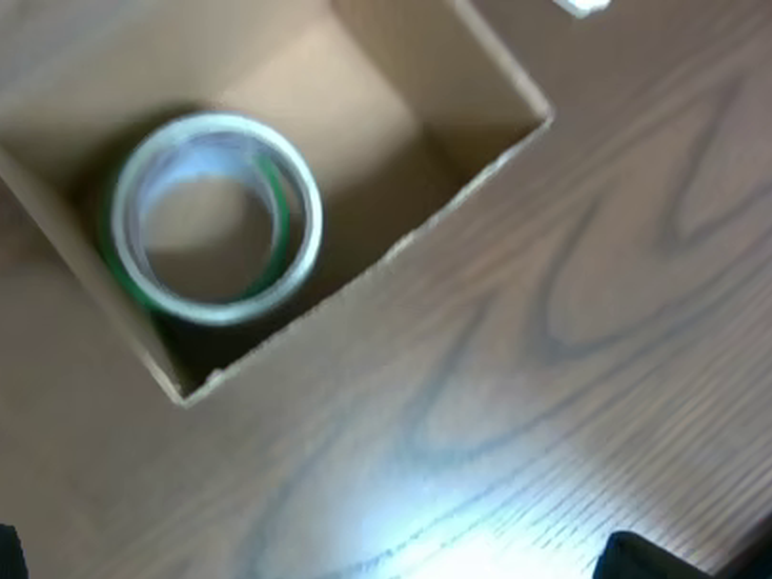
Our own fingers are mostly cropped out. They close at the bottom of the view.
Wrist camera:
Question: From the wrist camera, does the box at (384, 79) show up left or right of the gripper?
Answer: Right.

Question: In the approach direction, what's the distance between the fingertips and the box? No need to be exact.
Answer: 31 cm.

Question: in my own camera frame should I move up or down so I'm pointing straight at the box
Answer: Up.

